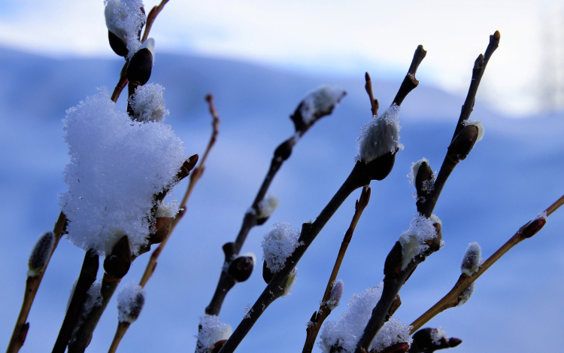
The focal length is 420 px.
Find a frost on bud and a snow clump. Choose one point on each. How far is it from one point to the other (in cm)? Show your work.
Frost on bud: at (380, 143), depth: about 11.3 cm
Snow clump: at (114, 174), depth: about 11.9 cm
Gap in the image plane: about 7.5 cm
Depth gap = 11.9 - 11.3 = 0.6 cm
Straight-line distance = sqrt(gap in the image plane^2 + depth gap^2) = sqrt(7.5^2 + 0.6^2) = 7.5 cm
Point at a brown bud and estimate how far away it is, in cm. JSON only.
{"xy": [119, 259], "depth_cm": 10.6}
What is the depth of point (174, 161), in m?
0.117
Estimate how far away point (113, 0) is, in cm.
13.9
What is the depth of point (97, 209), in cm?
11.6
